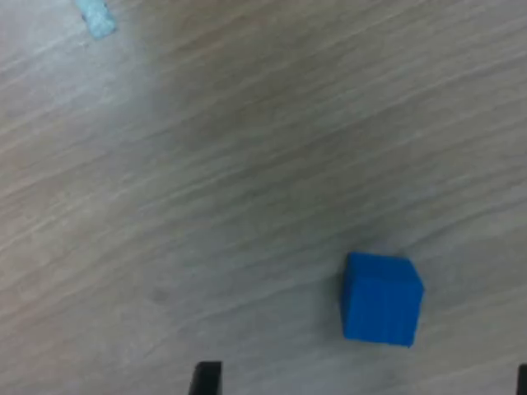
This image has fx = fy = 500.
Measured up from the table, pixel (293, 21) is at 0 in.
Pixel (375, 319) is 1 in above the table.
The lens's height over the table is 8 in.
